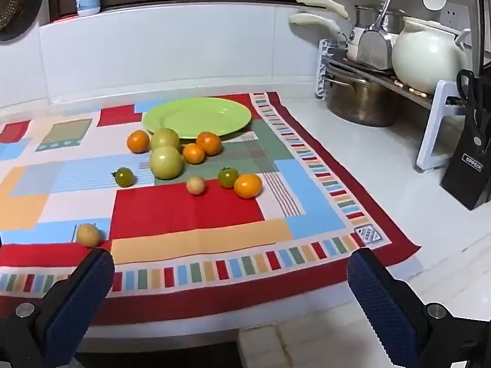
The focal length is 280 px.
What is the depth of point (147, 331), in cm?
20.8
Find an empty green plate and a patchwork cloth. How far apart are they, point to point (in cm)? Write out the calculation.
Empty green plate: pixel (197, 117), depth ≈ 59.9 cm
Patchwork cloth: pixel (181, 216), depth ≈ 34.1 cm
Gap across the image ≈ 16.4 cm
Depth gap = 59.9 - 34.1 = 25.8 cm
Straight-line distance = sqrt(gap across the image^2 + depth gap^2) = sqrt(16.4^2 + 25.8^2) = 30.6 cm
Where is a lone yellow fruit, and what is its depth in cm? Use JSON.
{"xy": [88, 235], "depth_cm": 28.1}
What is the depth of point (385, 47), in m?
0.477
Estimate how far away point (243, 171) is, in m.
0.429
